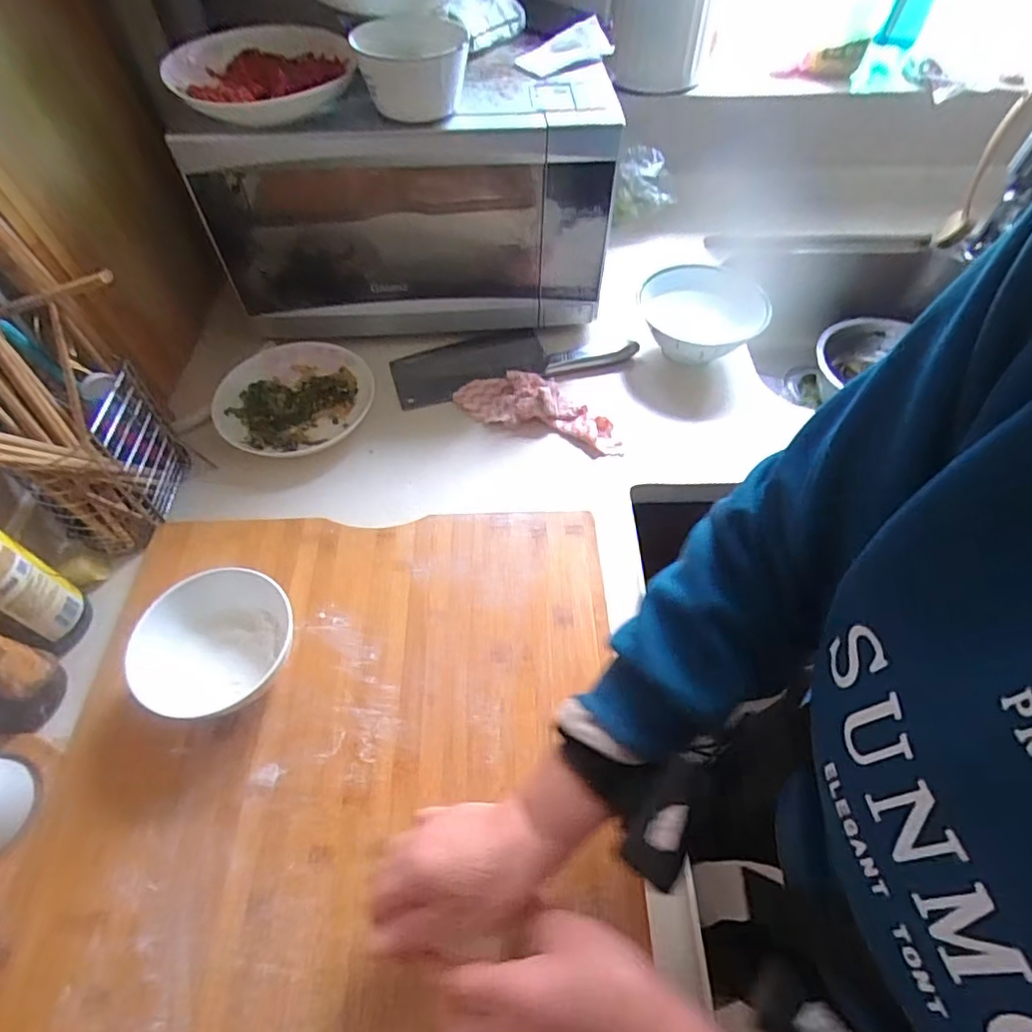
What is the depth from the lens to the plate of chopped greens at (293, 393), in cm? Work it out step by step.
Opposite edges: (211, 401), (372, 400)
Actual size across the view ≈ 19.0 cm
Apparent size = √((372 − 211)² + (401 − 400)²) = 161 px
Focal length ≈ 580 px
Distance = focal length × actual size / apparent size = 580 × 19.0 / 161 = 68.4 cm
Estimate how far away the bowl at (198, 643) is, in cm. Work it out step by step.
Opposite edges: (127, 642), (293, 641)
Actual size across the view ≈ 13.4 cm
Apparent size = √((293 − 127)² + (642 − 641)²) = 166 px
Distance = focal length × actual size / apparent size = 580 × 13.4 / 166 = 46.8 cm
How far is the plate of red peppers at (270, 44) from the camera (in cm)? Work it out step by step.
Opposite edges: (161, 81), (356, 65)
Actual size across the view ≈ 18.8 cm
Apparent size = √((356 − 161)² + (81 − 65)²) = 196 px
Distance = focal length × actual size / apparent size = 580 × 18.8 / 196 = 55.6 cm
